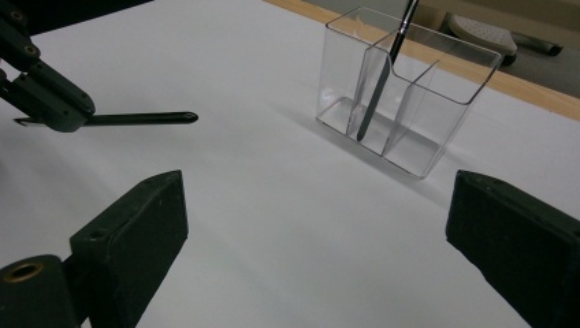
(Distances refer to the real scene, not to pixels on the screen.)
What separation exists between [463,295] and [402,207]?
0.249 feet

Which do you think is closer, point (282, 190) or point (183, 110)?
point (282, 190)

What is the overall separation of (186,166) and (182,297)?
0.387ft

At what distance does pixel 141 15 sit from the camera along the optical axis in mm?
484

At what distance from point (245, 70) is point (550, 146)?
351mm

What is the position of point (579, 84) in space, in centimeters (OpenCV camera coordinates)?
(142.4, -39.1, 145.5)

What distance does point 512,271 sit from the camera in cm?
7.3

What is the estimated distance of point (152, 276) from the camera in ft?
0.238

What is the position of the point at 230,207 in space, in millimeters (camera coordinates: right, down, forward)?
(-49, 36, 245)

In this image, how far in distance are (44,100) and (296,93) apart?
23.8cm

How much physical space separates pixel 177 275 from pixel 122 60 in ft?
1.036

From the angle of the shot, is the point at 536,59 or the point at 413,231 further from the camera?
the point at 536,59

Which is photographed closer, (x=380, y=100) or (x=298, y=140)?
(x=380, y=100)

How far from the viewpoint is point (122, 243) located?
0.202ft

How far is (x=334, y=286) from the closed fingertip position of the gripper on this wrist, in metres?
0.123

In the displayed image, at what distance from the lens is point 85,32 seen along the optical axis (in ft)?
1.439

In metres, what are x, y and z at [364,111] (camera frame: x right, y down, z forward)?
(0.067, -0.047, 0.266)

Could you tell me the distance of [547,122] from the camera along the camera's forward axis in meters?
0.331

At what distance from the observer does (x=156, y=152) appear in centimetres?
28.3

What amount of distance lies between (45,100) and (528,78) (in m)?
1.915

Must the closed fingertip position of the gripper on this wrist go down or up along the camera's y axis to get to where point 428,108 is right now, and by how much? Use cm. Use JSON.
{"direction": "up", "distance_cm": 4.8}

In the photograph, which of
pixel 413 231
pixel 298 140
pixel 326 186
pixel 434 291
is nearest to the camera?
pixel 434 291

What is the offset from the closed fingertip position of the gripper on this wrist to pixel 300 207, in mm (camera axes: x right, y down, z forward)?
(0, 29, 135)

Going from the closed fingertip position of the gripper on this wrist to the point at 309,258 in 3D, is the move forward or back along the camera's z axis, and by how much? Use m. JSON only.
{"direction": "forward", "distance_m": 0.105}

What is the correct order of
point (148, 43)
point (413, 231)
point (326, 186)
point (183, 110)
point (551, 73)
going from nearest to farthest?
point (413, 231) → point (326, 186) → point (183, 110) → point (148, 43) → point (551, 73)

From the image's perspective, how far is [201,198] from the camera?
9.85 inches

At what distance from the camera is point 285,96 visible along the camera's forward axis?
0.348 m
